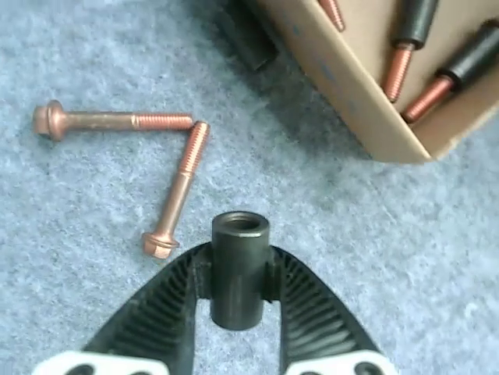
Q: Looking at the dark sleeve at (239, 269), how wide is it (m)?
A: 0.019 m
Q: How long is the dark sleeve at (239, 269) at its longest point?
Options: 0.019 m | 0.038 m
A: 0.038 m
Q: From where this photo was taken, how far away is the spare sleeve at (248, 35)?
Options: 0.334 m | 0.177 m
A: 0.177 m
